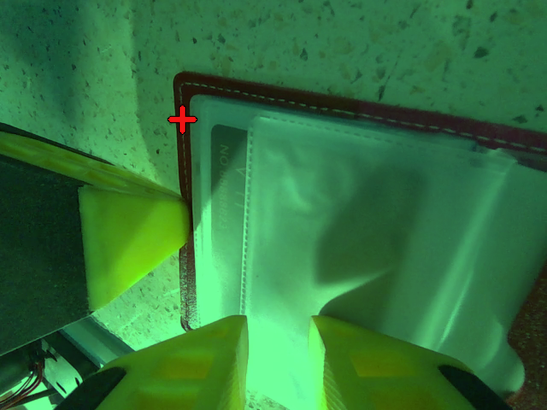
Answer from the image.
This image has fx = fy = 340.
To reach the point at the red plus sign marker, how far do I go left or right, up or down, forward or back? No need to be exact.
The move is 3 cm to the left, 5 cm up and 4 cm forward.

